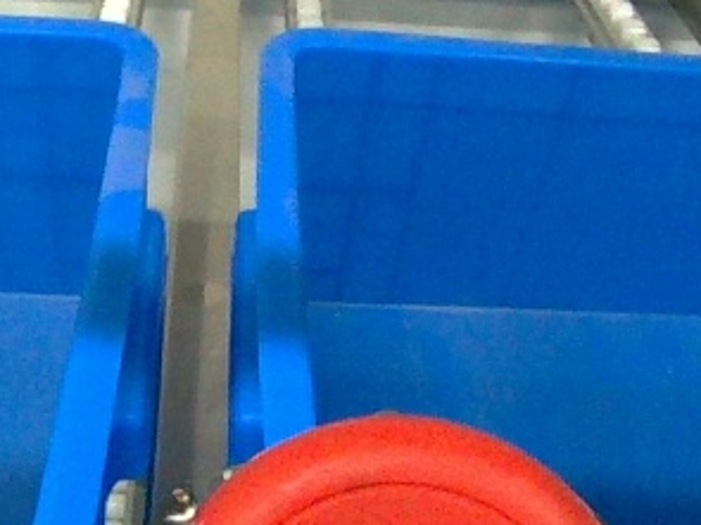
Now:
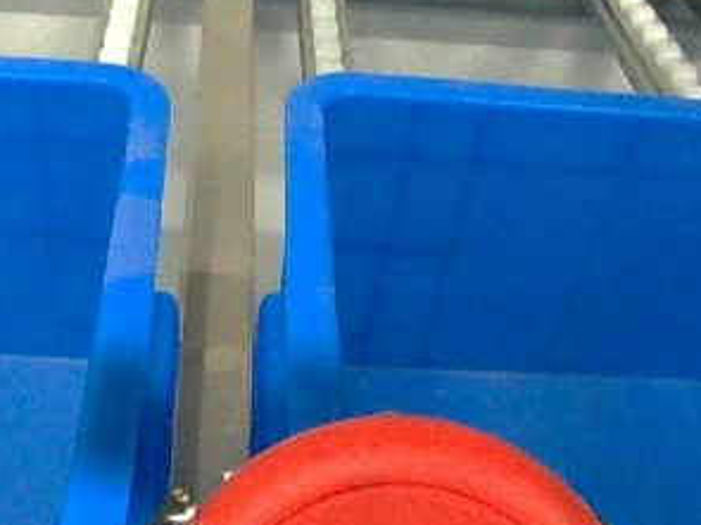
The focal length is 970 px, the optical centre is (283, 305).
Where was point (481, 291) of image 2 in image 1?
[440, 229]
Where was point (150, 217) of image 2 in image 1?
[140, 146]
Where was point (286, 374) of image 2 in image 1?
[252, 268]
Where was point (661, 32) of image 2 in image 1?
[627, 9]
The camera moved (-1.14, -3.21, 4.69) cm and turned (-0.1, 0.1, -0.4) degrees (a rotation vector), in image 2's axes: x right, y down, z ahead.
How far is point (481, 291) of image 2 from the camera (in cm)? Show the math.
Match in image 1: (440, 229)
Lens distortion: small
With the camera's turn undone = (440, 229) rotated by (0.1, -0.1, 0.4) degrees = (439, 228)
Shift in y = 228 - 291 = -63 px
Pixels from centre = 228 - 305 = -77 px
Depth = (focal length * move down - pixels from centre * move ahead) / shift = (970 * (-3.21) - (-77) * 4.69) / (-63) = (-3113.7 - (-361.13)) / (-63) = -2752.57 / (-63) = 43.7 cm
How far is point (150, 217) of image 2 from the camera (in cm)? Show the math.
Match in image 1: (140, 146)
Lens distortion: small
With the camera's turn undone = (140, 146) rotated by (0.1, -0.1, 0.4) degrees = (139, 143)
Shift in y = 143 - 217 = -74 px
Pixels from centre = 143 - 305 = -162 px
Depth = (focal length * move down - pixels from centre * move ahead) / shift = (970 * (-3.21) - (-162) * 4.69) / (-74) = (-3113.7 - (-759.78)) / (-74) = -2353.92 / (-74) = 31.8 cm
